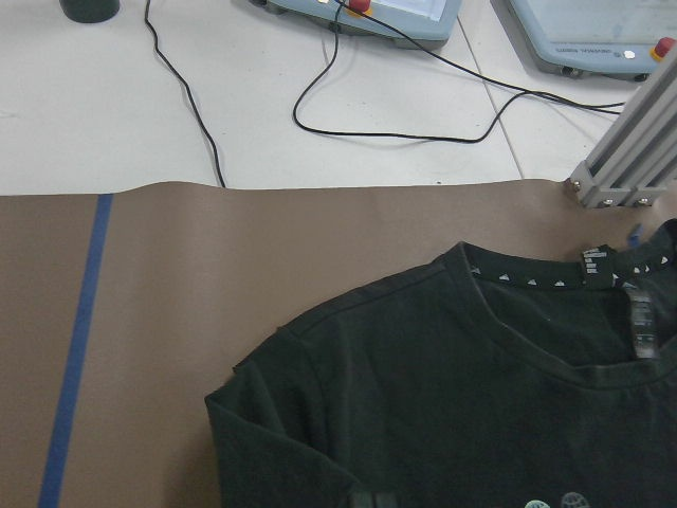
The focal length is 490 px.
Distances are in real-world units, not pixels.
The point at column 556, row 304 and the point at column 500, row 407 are 9 cm apart.
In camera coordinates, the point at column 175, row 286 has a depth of 33 cm.
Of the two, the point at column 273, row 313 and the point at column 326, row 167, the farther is the point at column 326, row 167.
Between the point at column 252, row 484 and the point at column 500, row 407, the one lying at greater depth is the point at column 500, row 407.
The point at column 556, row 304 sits 35 cm from the camera.
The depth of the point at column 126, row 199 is 36 cm.
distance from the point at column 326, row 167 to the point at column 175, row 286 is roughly 26 cm
